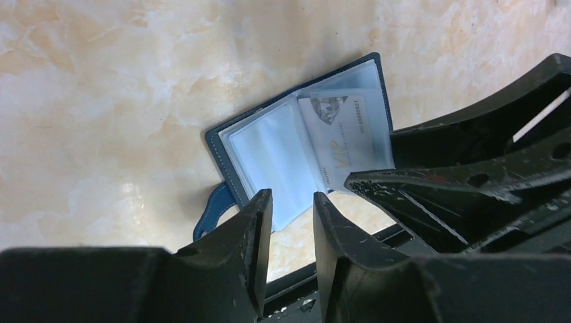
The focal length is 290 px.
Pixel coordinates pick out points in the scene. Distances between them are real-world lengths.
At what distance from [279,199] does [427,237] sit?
110 mm

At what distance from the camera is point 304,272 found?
0.948 feet

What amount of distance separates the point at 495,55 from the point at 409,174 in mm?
318

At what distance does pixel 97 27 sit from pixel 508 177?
214 millimetres

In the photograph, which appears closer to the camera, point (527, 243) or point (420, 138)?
point (527, 243)

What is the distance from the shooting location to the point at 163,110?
0.588 feet

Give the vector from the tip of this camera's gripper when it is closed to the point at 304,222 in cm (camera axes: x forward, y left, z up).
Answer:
(12.0, -1.3, -3.7)

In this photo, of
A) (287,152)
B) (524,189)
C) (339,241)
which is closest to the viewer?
(339,241)

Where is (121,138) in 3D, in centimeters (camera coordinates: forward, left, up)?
(17.1, 10.0, 1.3)

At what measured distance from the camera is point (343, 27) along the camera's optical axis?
234 millimetres

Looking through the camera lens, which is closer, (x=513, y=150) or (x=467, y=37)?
(x=513, y=150)

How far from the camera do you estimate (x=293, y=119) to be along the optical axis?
0.734 feet

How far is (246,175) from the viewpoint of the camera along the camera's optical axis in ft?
0.704

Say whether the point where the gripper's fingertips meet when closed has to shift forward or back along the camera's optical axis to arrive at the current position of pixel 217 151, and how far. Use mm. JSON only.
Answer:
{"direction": "forward", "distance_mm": 49}

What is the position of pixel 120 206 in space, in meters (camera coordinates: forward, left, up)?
(0.181, 0.106, -0.028)

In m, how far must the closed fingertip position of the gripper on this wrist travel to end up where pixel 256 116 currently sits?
0.081

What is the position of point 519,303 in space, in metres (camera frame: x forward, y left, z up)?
(0.029, -0.023, -0.015)

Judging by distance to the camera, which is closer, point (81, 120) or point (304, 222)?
point (81, 120)

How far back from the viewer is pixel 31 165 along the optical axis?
0.498 ft

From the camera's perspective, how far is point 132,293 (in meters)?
0.030

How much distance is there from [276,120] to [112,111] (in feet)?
0.343

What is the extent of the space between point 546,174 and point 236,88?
0.173 m

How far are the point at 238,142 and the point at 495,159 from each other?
0.492ft

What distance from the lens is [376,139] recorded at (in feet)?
0.661

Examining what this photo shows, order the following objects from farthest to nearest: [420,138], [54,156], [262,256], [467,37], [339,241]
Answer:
[467,37] > [420,138] > [54,156] > [262,256] > [339,241]

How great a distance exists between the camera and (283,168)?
23.0cm

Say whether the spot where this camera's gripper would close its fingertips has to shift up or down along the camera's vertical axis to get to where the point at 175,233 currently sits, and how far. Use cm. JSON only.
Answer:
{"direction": "down", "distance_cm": 3.1}
